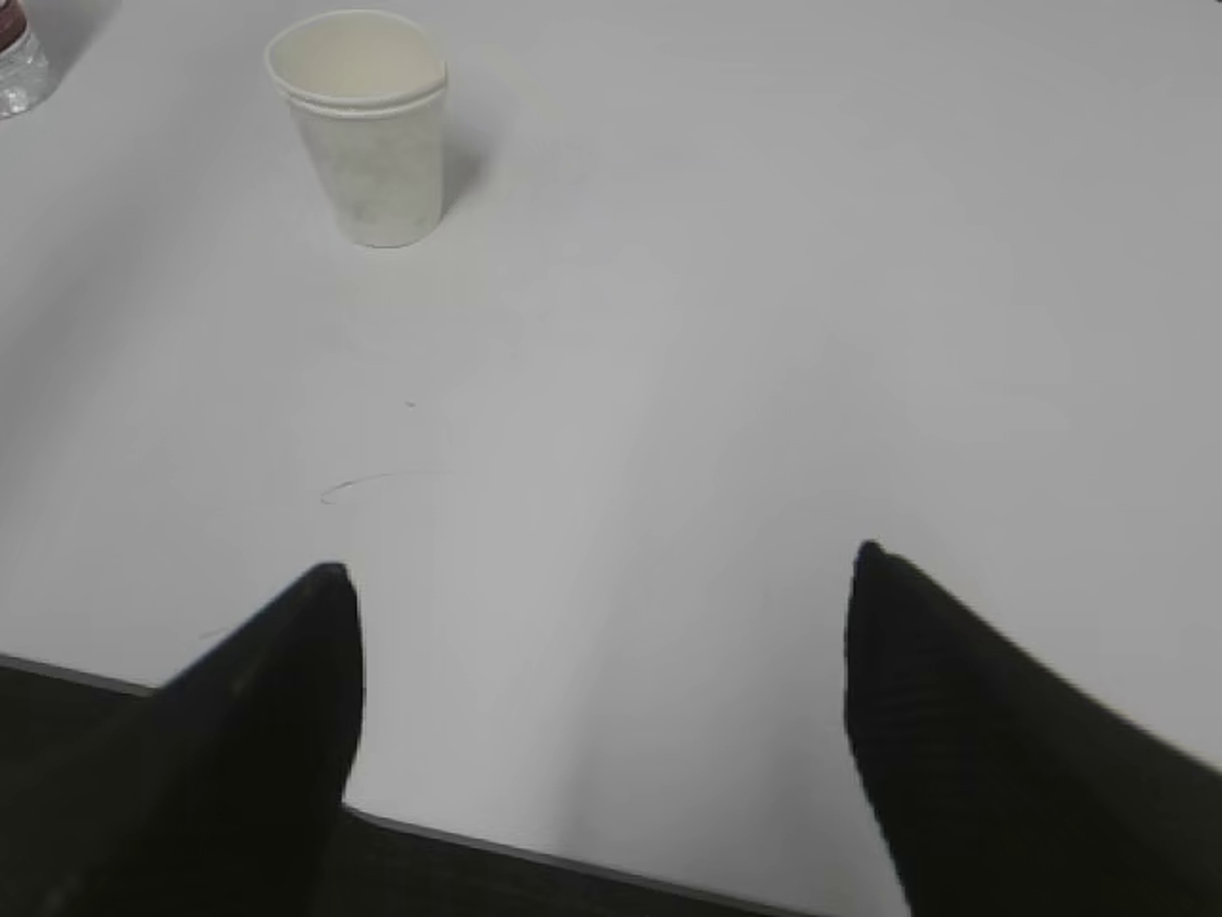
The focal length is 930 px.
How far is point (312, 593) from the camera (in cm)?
10.7
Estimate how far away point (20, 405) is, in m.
0.406
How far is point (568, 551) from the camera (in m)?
0.372
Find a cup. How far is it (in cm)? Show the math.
Pixel: (358, 75)
Opposite edges: (309, 154), (446, 91)
Apparent size = sqrt((446 - 309)^2 + (154 - 91)^2) = 151 px
Real size ≈ 7.0 cm
Distance = focal length * real size / apparent size = 930 * 7.0 / 151 = 43.1 cm
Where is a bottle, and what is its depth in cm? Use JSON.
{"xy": [27, 81], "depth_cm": 52.2}
